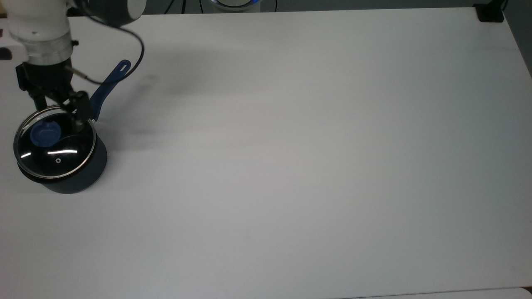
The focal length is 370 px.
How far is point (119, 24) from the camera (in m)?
0.608
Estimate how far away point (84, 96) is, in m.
0.668
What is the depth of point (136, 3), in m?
0.588
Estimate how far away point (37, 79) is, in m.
0.623
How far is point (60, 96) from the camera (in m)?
0.674
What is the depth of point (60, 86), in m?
0.648
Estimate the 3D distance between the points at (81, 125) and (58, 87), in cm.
9.2
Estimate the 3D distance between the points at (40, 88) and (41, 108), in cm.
9.3
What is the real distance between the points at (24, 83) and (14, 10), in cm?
21.2
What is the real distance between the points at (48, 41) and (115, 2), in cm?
11.9
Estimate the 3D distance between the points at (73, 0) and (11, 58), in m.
0.132
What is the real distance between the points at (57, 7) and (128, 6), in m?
0.099
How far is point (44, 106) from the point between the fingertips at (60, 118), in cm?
4.3
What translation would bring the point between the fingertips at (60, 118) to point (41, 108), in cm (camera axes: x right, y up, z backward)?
-3.8, 2.0, 0.1
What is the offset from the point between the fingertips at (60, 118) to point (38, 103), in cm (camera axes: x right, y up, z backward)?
-3.4, 2.9, 1.6
